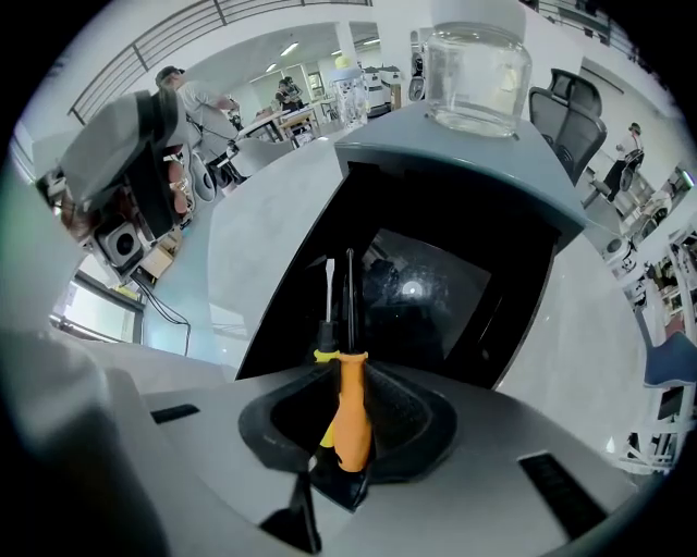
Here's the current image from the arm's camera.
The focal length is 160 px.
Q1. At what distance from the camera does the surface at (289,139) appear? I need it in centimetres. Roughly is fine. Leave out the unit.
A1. 95

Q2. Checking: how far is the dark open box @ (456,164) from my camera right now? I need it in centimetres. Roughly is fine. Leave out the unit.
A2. 6

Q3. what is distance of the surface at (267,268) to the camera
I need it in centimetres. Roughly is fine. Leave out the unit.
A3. 26

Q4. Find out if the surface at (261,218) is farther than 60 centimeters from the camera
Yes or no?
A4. No

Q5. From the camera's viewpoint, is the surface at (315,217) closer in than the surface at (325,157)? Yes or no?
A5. Yes

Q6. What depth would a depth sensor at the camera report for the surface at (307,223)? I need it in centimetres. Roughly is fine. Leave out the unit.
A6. 29

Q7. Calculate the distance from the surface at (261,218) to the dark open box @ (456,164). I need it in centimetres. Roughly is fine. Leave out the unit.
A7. 38

